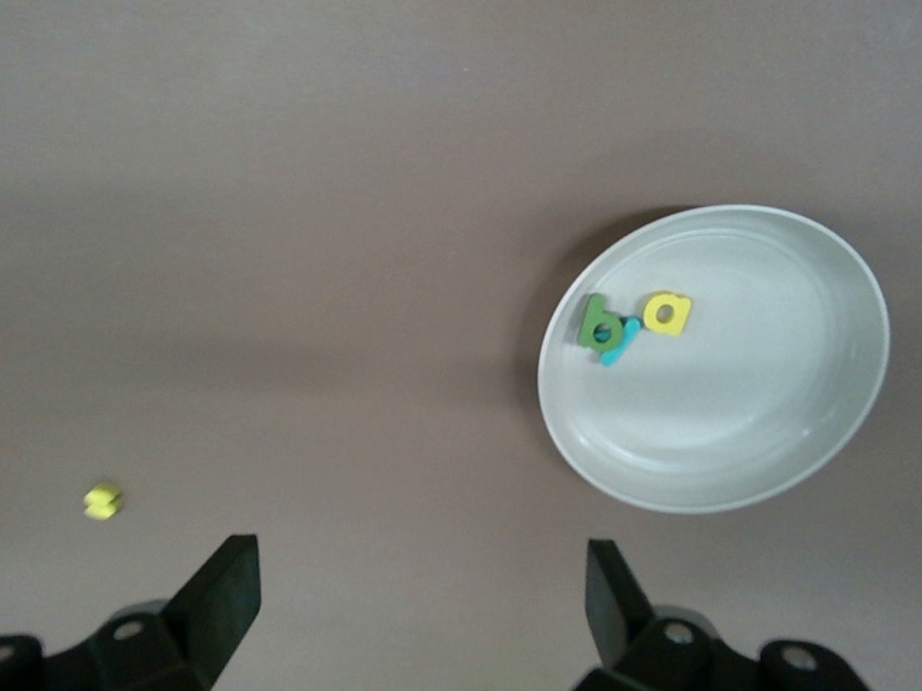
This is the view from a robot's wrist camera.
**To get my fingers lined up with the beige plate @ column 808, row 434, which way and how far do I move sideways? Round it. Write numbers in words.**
Right: nine inches

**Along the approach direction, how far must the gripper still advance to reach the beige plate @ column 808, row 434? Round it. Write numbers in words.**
Seven inches

